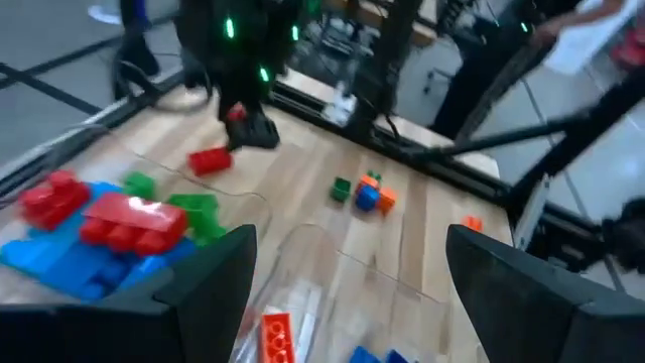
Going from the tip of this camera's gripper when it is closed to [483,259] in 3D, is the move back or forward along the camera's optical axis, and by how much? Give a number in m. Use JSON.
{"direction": "back", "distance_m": 0.024}

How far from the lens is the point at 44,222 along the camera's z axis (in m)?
0.337

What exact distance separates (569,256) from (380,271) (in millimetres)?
514

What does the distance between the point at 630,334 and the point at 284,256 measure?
428 mm

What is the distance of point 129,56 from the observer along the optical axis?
2007 millimetres

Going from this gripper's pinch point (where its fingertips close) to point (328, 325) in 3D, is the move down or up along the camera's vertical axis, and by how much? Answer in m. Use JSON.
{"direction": "down", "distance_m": 0.157}

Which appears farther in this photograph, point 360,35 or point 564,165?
point 360,35

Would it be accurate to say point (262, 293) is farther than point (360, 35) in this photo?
No

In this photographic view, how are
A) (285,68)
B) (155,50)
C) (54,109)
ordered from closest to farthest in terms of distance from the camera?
(285,68)
(54,109)
(155,50)

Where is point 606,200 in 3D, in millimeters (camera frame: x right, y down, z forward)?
(2407, 132, 2760)

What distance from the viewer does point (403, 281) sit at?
490mm

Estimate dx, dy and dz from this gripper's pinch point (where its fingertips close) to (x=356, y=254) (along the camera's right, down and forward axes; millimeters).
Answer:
(38, 87, 388)

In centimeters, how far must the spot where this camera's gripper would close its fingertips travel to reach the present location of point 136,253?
31.7

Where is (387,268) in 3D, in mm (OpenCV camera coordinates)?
(96, 128, 498)

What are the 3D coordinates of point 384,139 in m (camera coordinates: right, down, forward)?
(0.130, -0.098, 0.710)

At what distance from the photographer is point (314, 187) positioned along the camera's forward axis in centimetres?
57.3

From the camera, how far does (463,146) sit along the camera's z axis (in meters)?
0.650

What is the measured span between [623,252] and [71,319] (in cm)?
94.8

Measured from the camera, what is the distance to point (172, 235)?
0.352 meters

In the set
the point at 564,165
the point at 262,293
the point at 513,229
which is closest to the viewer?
the point at 262,293

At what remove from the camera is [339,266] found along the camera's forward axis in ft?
1.556

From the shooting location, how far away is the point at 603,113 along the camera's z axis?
533 millimetres

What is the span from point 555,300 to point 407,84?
3.368 meters

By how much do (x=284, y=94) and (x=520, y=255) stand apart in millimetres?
693

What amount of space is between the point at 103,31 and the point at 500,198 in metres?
2.726

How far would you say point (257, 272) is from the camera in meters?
0.428

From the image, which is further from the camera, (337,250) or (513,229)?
(513,229)
